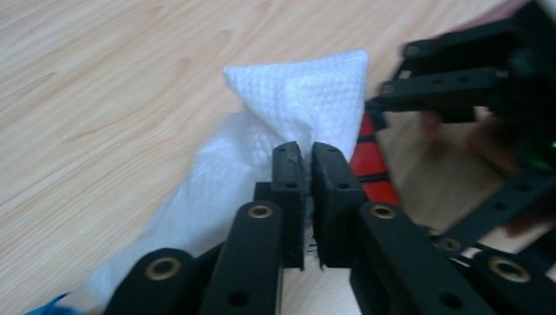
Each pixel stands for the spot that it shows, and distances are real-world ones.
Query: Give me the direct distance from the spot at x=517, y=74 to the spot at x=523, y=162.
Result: 34 millimeters
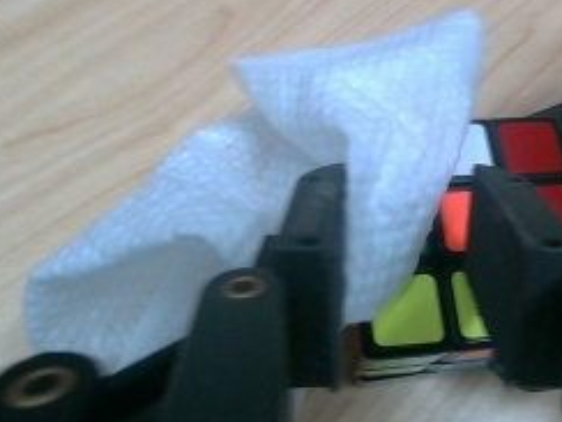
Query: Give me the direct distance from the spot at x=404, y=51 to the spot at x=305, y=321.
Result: 64 millimeters
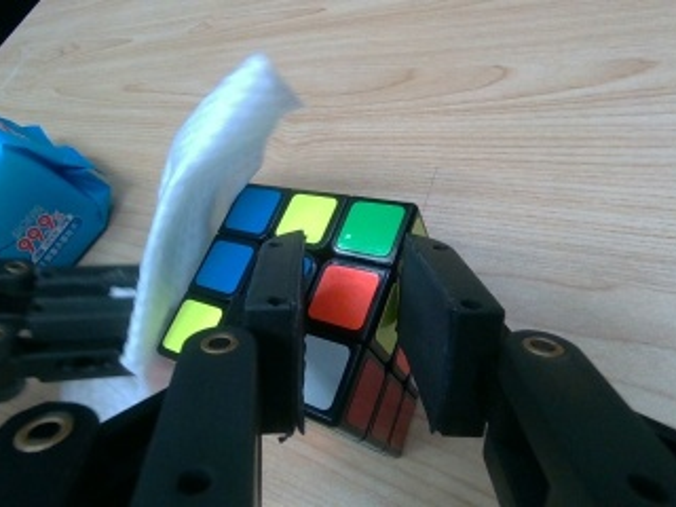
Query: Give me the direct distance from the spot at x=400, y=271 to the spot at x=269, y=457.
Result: 93 millimeters
